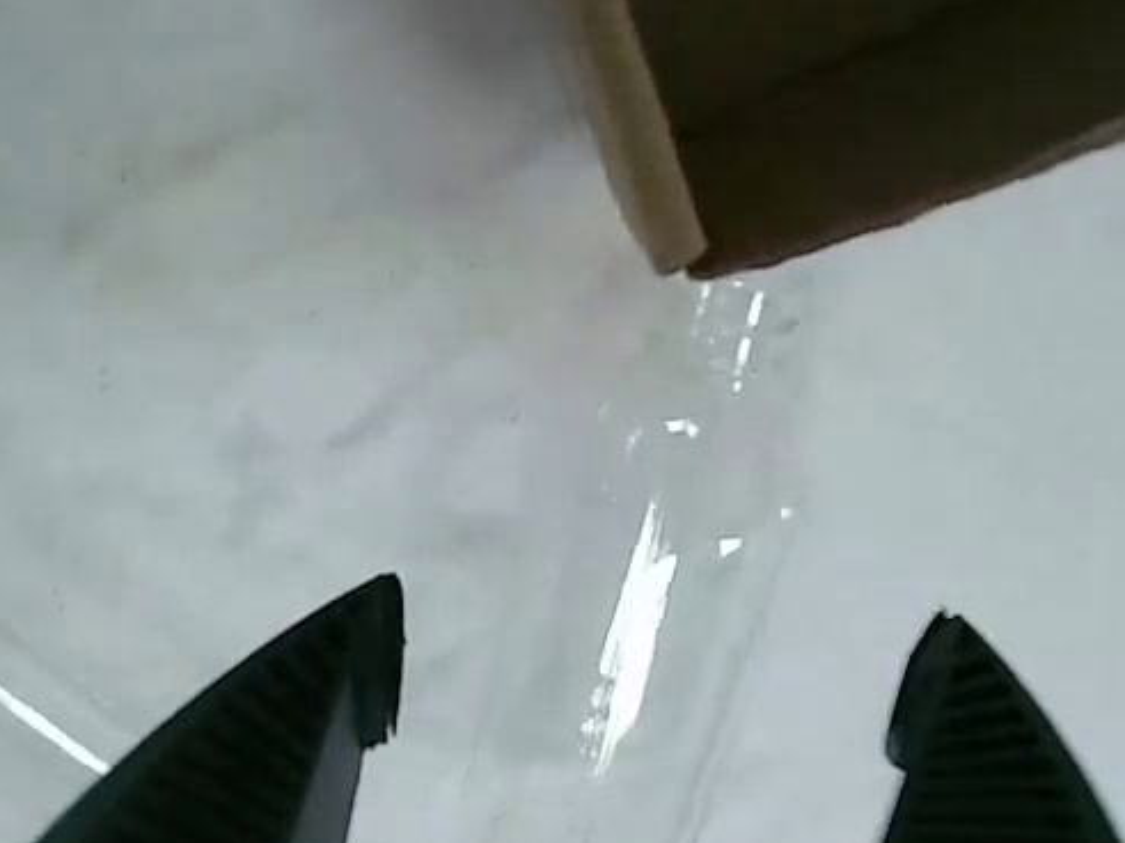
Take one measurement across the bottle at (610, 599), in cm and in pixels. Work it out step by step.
Actual size ~ 4.8 cm
Opposite edges: (529, 575), (753, 642)
Size in the image = sqrt((753 - 529)**2 + (642 - 575)**2) = 234 px
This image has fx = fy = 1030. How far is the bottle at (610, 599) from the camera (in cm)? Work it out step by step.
Distance = focal length * actual size / size in the image = 1030 * 4.8 / 234 = 21.1 cm
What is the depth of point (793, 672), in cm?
21.2
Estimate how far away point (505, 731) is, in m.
0.217
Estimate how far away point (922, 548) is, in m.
0.200
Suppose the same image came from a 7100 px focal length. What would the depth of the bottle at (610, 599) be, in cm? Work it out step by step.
Distance = focal length * actual size / size in the image = 7100 * 4.8 / 234 = 145.6 cm
